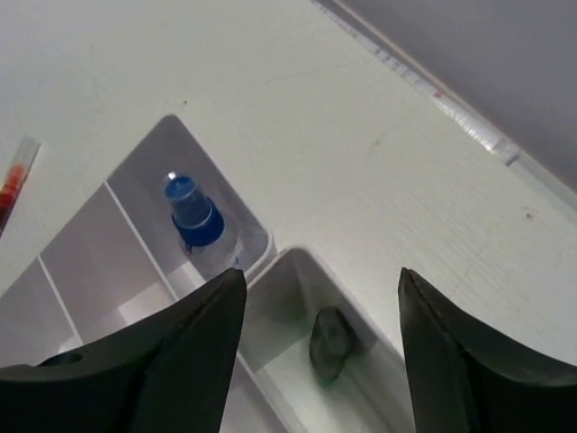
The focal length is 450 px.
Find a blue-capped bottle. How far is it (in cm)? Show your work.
Location: (210, 241)
Edges: (178, 230), (220, 211)
Size in the image = sqrt((220 - 178)^2 + (230 - 211)^2) = 46 px
Real size: about 2.2 cm
Depth = focal length * real size / size in the image = 450 * 2.2 / 46 = 21.5 cm
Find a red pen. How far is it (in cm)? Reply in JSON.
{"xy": [24, 157], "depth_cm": 36.4}
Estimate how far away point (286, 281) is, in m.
0.205
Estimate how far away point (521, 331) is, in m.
0.304
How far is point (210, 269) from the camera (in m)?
0.243
